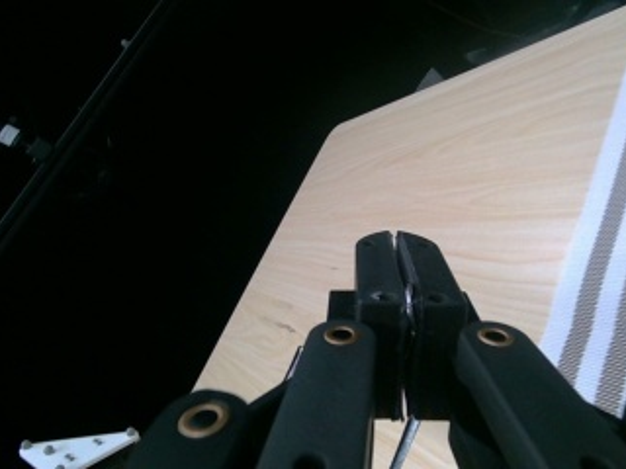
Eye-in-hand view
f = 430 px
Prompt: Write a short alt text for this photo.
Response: A black robot gripper points over a pale wooden table against a dark background.

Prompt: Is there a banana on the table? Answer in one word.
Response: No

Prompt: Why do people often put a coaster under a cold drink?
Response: It keeps moisture from the glass from marking the table.

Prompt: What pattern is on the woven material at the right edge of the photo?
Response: Grey and white stripes

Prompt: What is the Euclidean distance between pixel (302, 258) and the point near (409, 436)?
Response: 0.310 m

